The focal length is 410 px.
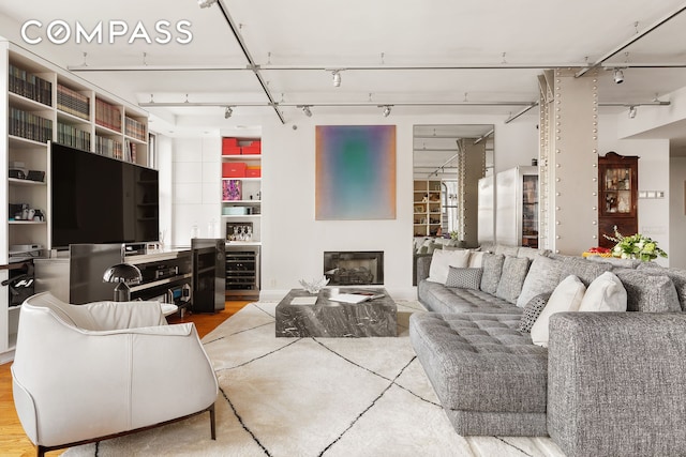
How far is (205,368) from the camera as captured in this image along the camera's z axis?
6.46 feet

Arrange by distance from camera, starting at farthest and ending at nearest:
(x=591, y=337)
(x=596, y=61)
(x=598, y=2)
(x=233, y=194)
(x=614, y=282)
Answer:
(x=233, y=194), (x=596, y=61), (x=598, y=2), (x=614, y=282), (x=591, y=337)

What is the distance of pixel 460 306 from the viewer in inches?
144

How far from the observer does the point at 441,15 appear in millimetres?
3420

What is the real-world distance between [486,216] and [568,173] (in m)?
1.87

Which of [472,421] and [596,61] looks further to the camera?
[596,61]

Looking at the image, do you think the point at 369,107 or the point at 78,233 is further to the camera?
the point at 369,107

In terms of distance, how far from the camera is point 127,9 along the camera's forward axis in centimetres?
335

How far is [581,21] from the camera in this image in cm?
356

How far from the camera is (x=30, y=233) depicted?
376 centimetres

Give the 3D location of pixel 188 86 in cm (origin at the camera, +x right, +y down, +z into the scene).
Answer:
(-190, -175, 507)

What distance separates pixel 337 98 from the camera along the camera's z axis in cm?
561

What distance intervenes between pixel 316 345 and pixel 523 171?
11.8 ft

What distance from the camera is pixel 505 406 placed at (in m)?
1.99

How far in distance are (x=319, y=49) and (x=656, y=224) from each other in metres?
5.93

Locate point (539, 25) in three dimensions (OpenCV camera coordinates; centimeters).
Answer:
(172, -178, 360)

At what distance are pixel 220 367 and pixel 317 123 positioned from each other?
13.7 feet

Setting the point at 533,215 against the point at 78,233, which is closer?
the point at 78,233

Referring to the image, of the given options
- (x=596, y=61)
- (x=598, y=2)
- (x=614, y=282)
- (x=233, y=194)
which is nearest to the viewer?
(x=614, y=282)

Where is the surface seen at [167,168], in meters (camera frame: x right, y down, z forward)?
(-2.85, -0.98, 6.71)

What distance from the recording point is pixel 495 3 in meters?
3.24

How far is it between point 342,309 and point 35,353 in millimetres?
2528

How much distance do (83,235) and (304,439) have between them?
119 inches
